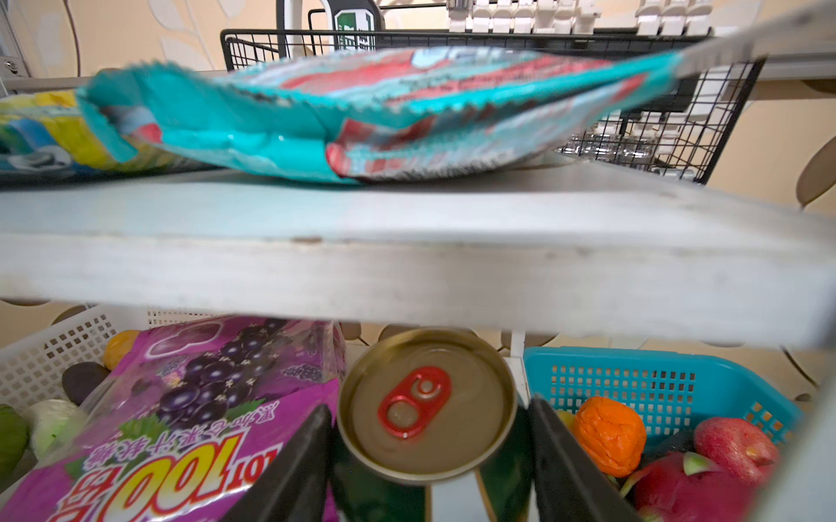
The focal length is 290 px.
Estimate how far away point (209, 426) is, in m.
0.135
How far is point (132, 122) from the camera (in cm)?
6.9
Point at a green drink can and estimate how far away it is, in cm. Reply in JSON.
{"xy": [427, 407], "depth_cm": 8.3}
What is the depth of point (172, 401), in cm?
14.8
